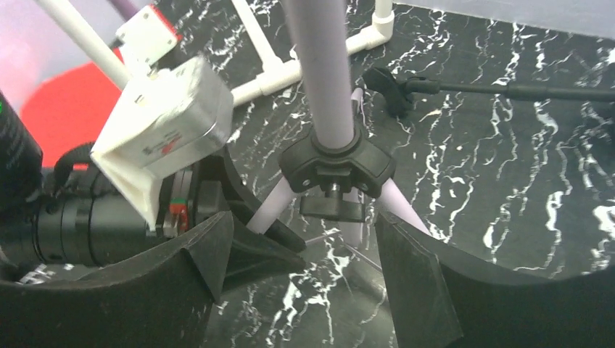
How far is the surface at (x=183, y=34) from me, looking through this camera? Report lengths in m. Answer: 0.619 metres
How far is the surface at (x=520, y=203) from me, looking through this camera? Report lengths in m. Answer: 0.373 metres
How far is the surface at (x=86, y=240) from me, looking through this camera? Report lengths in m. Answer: 0.163 metres
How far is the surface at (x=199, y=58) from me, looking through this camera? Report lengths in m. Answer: 0.133 metres
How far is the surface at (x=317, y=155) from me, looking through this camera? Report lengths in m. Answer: 0.162 metres
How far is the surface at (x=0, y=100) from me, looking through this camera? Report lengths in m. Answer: 0.122 metres
